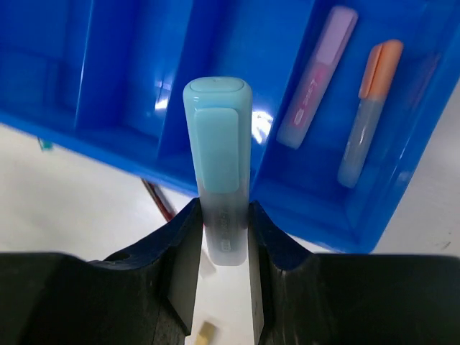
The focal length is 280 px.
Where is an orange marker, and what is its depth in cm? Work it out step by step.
Pixel: (371, 108)
Endpoints: (341, 183), (390, 40)
Apparent span = sqrt((390 - 341)**2 + (183 - 40)**2) = 151 px
Actual span ~ 11.7 cm
Distance from the camera = focal length * actual span / apparent span = 280 * 11.7 / 151 = 21.7 cm
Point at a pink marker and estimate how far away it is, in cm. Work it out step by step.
Pixel: (316, 75)
Endpoints: (304, 71), (329, 82)
Apparent span = sqrt((329 - 304)**2 + (82 - 71)**2) = 27 px
Actual span ~ 2.2 cm
Distance from the camera = focal length * actual span / apparent span = 280 * 2.2 / 27 = 22.8 cm
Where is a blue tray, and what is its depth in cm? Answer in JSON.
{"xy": [123, 65], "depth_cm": 27.4}
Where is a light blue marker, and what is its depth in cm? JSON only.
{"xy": [218, 154], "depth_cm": 10.8}
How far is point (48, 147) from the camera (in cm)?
33.1
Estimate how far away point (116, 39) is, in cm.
25.4
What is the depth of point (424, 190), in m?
0.25
